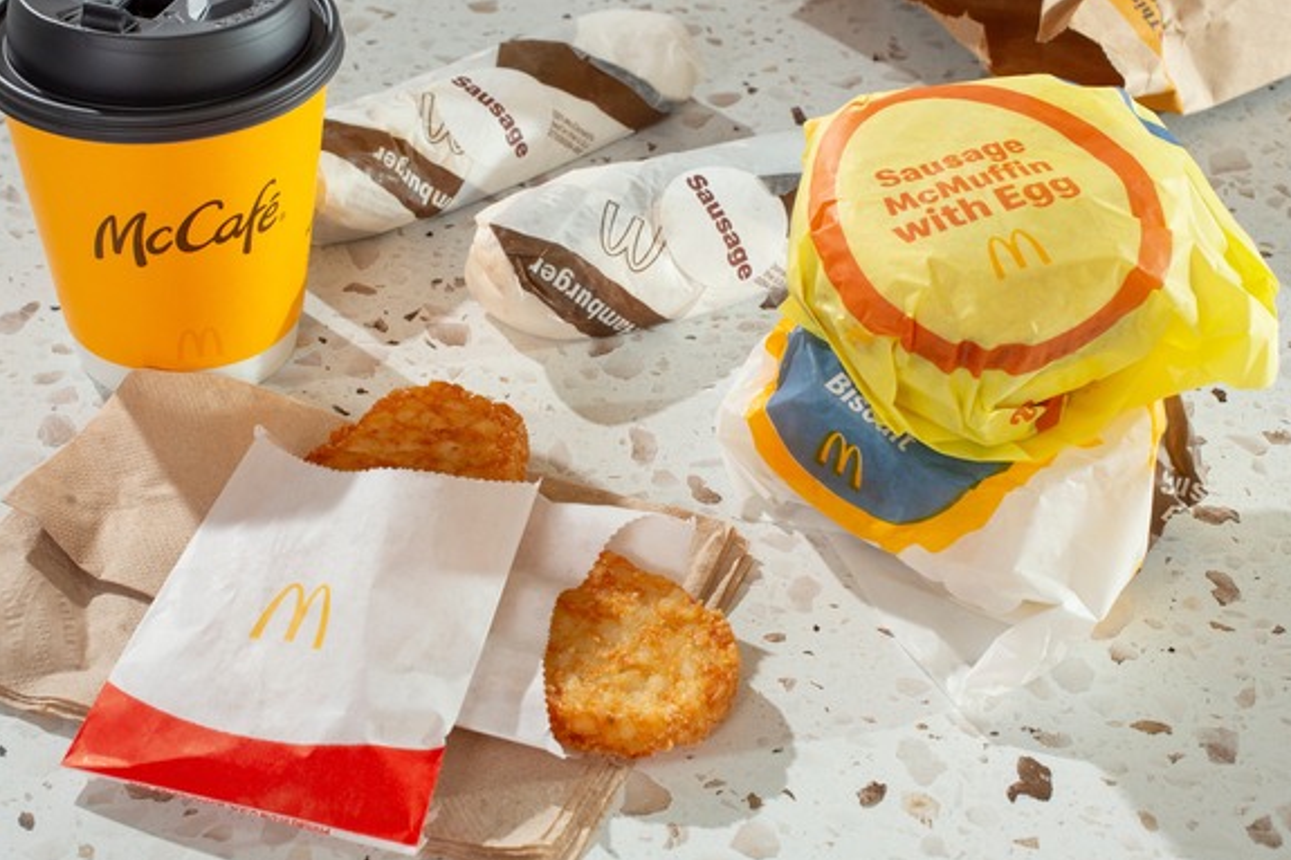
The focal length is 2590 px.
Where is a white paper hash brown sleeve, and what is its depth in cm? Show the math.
Pixel: (351, 627)
Opposite edges: (113, 676), (517, 542)
Size in pixels = √((517 − 113)² + (676 − 542)²) = 426 px
True size ≈ 10.6 cm
Distance = focal length × true size / size in pixels = 2590 × 10.6 / 426 = 64.4 cm
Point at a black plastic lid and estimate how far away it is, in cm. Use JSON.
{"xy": [158, 37], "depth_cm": 63.5}
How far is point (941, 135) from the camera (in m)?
0.648
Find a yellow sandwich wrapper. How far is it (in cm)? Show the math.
Pixel: (1018, 266)
Opposite edges: (793, 216), (1274, 315)
Size in pixels = √((1274 − 793)² + (315 − 216)²) = 491 px
True size ≈ 12.0 cm
Distance = focal length × true size / size in pixels = 2590 × 12.0 / 491 = 63.3 cm
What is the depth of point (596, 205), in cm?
75.2
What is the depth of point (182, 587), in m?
0.653
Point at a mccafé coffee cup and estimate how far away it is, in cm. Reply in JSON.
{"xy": [167, 140], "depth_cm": 64.9}
